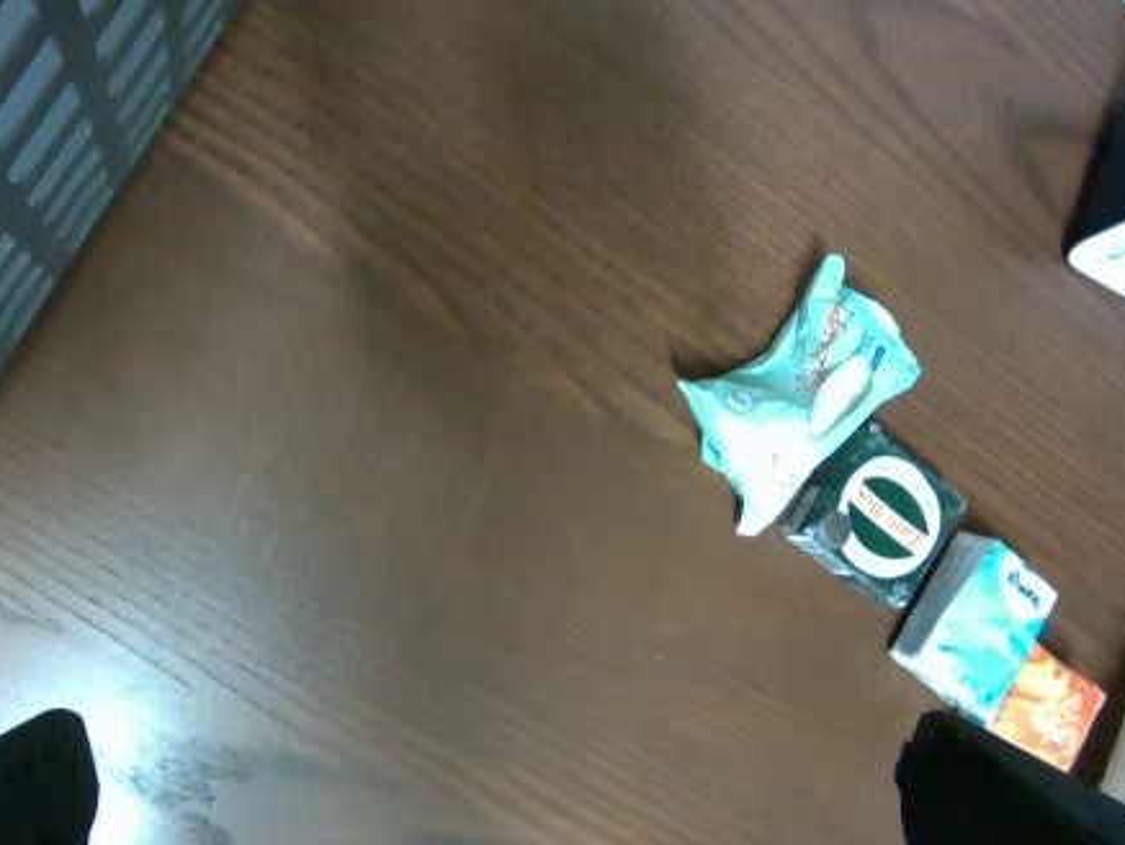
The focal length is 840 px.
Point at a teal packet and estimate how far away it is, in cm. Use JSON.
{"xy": [789, 403], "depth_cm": 36.4}
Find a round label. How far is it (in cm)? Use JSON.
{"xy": [892, 506], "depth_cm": 38.2}
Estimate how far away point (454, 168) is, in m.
0.362
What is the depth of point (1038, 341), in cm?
43.5
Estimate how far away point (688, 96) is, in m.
0.388
